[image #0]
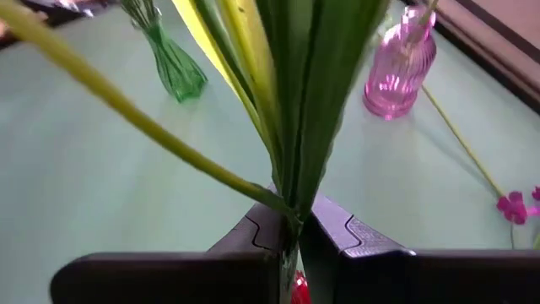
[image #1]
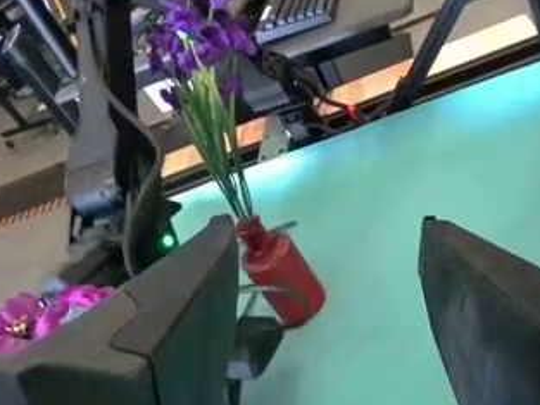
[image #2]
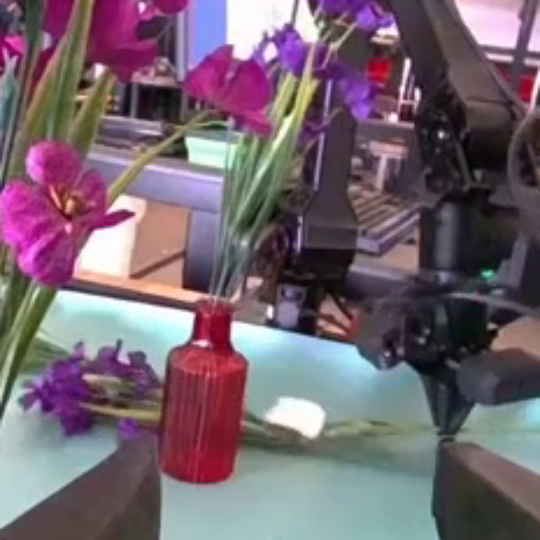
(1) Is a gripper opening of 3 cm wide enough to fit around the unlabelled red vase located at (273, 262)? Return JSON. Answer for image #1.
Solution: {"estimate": false}
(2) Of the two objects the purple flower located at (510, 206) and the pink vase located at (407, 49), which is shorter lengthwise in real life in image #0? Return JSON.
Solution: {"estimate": "purple flower"}
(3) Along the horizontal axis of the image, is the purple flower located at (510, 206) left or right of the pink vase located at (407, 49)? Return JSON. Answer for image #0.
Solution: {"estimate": "right"}
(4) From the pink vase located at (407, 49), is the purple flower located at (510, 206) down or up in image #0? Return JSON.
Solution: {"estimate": "down"}
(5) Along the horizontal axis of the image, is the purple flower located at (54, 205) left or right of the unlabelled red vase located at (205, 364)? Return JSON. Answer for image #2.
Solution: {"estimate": "left"}
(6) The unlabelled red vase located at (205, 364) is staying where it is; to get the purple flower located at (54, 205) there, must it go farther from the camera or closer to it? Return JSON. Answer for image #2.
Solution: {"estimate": "farther"}
